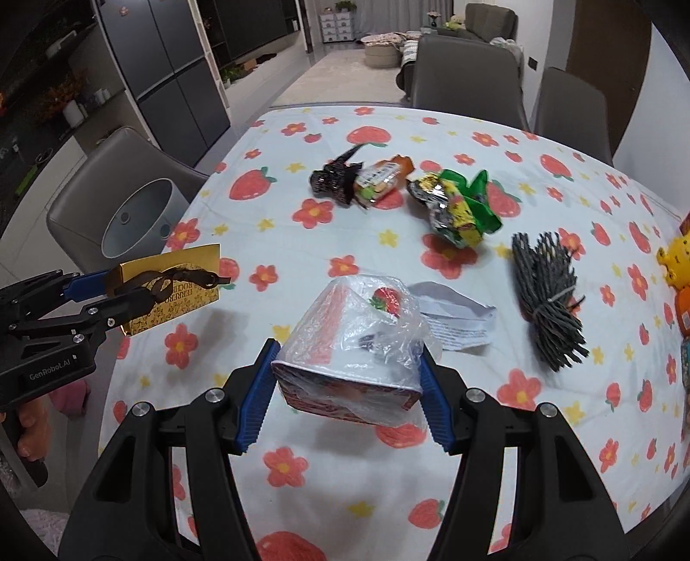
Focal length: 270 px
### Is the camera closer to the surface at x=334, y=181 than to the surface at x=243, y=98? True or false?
true

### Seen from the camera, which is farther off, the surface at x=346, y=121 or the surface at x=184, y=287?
surface at x=346, y=121

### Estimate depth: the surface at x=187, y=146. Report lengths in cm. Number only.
162.4

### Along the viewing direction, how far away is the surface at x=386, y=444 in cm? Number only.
19.8

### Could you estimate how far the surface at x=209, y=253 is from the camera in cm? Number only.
19.3

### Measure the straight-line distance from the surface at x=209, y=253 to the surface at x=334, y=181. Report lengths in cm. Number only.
19.4

